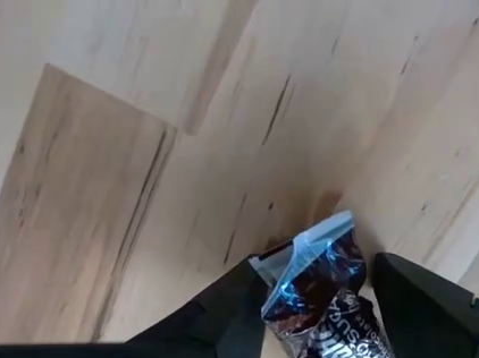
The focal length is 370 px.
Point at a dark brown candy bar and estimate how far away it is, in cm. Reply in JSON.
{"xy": [324, 321], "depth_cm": 8.8}
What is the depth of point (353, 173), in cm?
9.1
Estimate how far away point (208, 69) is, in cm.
8.4
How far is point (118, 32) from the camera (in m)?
0.081
